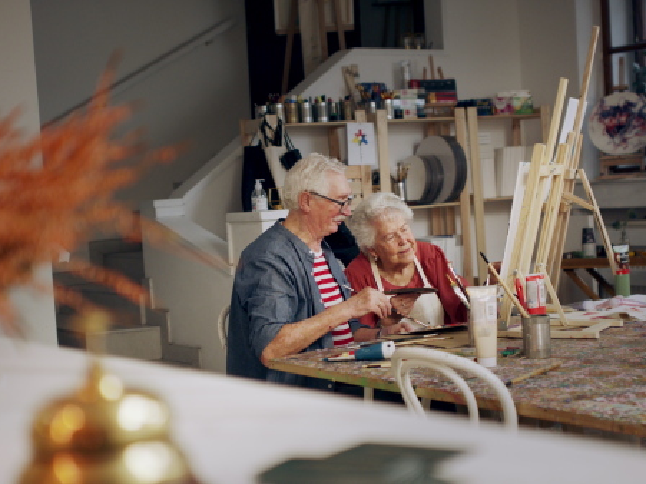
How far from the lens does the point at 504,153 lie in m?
7.84

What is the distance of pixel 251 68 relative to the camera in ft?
30.1

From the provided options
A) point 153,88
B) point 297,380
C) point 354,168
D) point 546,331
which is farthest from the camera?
point 153,88

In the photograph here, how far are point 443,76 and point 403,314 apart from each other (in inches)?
185

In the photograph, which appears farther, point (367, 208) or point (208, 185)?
point (208, 185)

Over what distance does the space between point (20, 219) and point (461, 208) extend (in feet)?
23.6

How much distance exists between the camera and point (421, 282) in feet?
12.9

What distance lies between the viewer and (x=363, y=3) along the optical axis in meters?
9.20

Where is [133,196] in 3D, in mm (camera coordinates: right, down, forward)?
(-1607, -384, 8649)

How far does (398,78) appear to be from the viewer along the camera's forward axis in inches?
308

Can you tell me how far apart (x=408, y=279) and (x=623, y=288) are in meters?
0.85

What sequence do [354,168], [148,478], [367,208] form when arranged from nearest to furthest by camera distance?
[148,478] < [367,208] < [354,168]

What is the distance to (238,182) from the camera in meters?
7.25

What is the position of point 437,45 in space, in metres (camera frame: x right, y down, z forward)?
(0.93, -1.59, 8.16)

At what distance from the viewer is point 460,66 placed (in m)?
8.13

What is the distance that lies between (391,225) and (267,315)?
0.84 meters

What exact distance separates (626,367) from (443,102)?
531 cm

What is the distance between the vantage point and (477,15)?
27.2 ft

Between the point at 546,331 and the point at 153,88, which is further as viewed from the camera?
the point at 153,88

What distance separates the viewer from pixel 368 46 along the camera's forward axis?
30.3 feet

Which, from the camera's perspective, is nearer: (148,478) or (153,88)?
(148,478)

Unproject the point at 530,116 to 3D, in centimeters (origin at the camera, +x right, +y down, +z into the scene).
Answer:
(166, -100, 803)

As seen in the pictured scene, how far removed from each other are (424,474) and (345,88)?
23.1 ft
